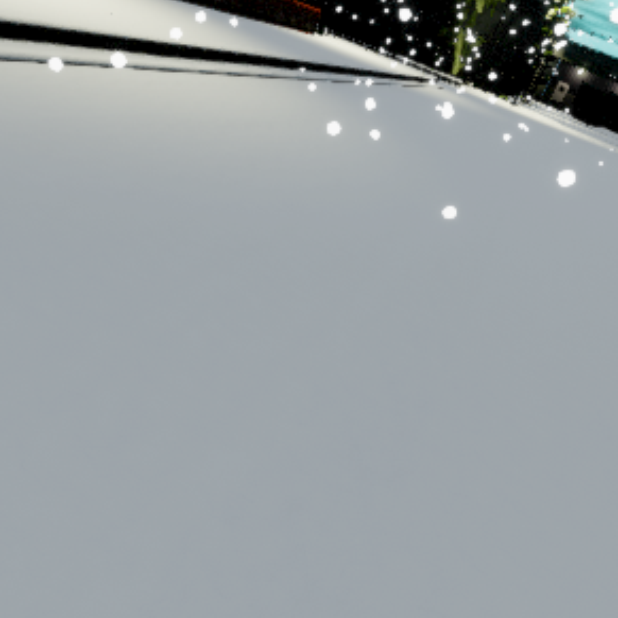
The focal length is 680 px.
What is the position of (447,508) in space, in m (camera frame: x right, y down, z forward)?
(0.49, 0.70, 2.51)

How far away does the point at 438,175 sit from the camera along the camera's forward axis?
349 inches

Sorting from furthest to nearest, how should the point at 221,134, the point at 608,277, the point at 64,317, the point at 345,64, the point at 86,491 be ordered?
the point at 345,64 > the point at 608,277 > the point at 221,134 > the point at 64,317 > the point at 86,491

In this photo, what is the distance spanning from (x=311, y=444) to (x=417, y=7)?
45.8 meters

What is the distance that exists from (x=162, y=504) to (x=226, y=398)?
0.64 m

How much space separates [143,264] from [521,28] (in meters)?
49.3

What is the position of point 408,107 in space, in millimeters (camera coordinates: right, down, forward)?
(2401, -4941, 16220)

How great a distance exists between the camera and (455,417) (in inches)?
123

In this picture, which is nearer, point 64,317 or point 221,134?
point 64,317

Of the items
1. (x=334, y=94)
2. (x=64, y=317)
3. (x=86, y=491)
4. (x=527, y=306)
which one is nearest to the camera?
(x=86, y=491)

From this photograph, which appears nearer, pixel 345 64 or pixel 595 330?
pixel 595 330

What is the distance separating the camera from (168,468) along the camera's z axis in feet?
6.96

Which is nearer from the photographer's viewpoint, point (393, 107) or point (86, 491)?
point (86, 491)

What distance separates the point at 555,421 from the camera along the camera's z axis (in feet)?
11.5

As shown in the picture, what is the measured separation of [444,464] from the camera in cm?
276

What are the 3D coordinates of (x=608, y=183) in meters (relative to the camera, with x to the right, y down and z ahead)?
(7.54, -3.24, 17.26)

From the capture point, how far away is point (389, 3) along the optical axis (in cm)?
4318

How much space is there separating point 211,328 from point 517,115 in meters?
33.5

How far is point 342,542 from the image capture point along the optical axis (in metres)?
2.15

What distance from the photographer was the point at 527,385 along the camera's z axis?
378 centimetres

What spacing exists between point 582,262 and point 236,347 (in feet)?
18.0

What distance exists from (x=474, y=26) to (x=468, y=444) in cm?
4644

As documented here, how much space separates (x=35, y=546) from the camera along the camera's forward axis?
1694mm
